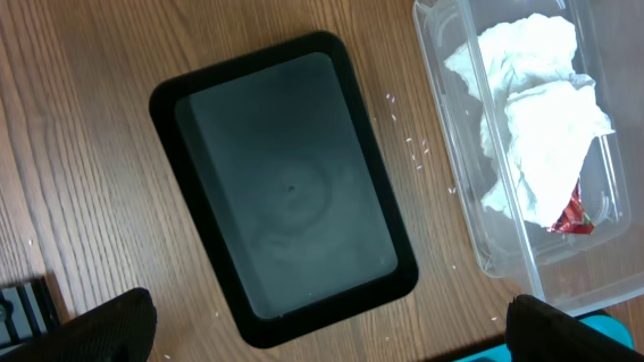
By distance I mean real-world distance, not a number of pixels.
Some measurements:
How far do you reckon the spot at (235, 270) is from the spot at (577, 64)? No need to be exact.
43cm
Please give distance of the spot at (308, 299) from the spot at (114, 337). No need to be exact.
34cm
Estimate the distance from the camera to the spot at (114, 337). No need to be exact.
8cm
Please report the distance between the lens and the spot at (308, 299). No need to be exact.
40cm
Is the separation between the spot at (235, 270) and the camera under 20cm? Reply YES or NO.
NO
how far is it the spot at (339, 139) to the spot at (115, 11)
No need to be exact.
25cm
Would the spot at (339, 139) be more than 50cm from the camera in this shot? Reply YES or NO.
NO
